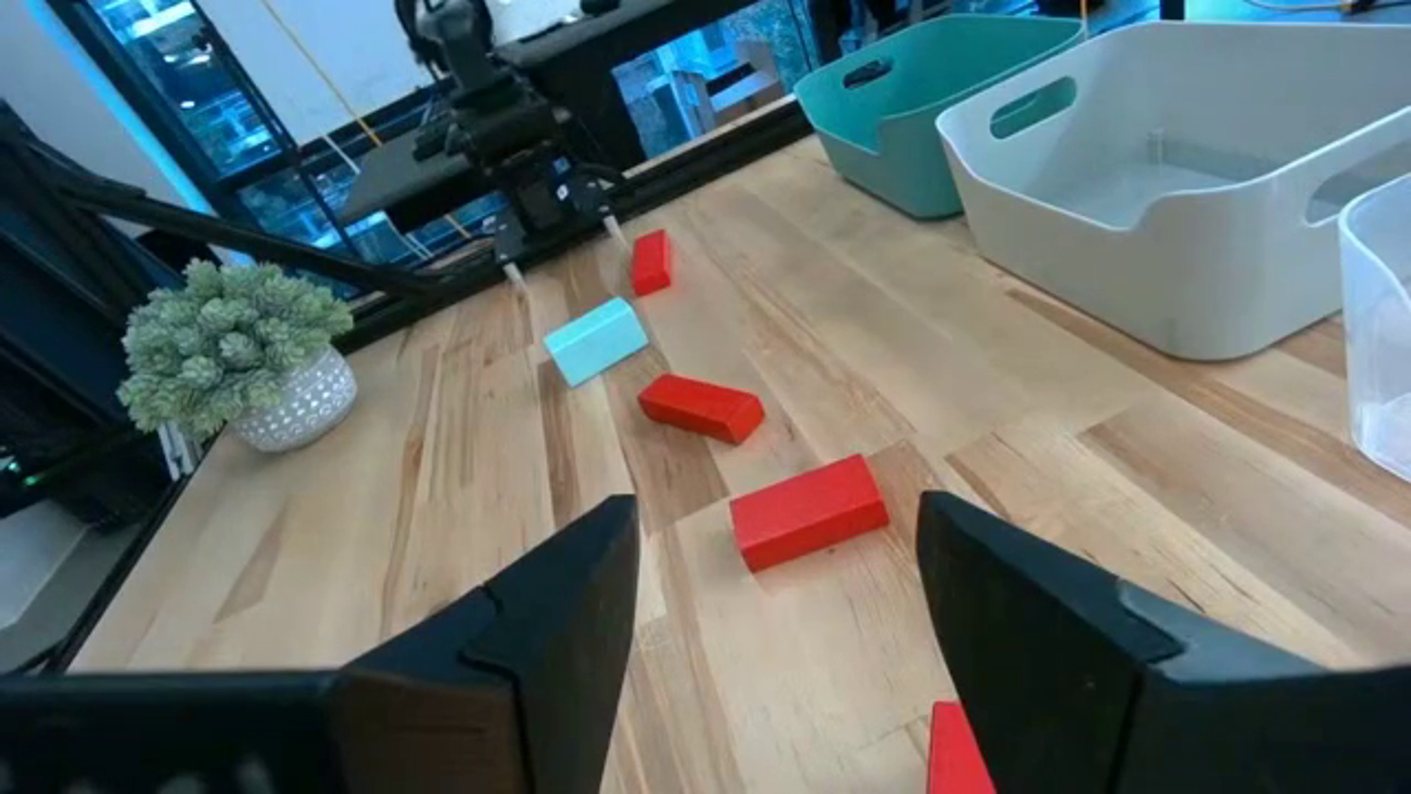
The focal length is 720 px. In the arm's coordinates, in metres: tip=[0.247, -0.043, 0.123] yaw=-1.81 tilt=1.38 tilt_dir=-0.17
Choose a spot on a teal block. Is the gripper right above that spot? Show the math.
Teal block: pixel (594, 342)
Going straight down, the gripper lands: below the image
Error right in the image: about -0.141 m
Error up in the image: about 0.342 m
Image right, in the arm's axes = (cos(yaw), sin(yaw)) = (cos(-1.81), sin(-1.81)) = (-0.237, -0.972)
Image up, in the arm's axes = (-sin(yaw), cos(yaw)) = (0.972, -0.237)
Move = error right * image right + error up * image up = -0.141 * (-0.237, -0.972) + 0.342 * (0.972, -0.237) = (0.366, 0.056) m
New position = tip + move = (0.247, -0.043) + (0.366, 0.056) = (0.613, 0.013) m
Length of the move = sqrt(0.366^2 + 0.056^2) = 0.370 m
Lined up (within 0.02 m)? 0.370 >= 0.02, so no
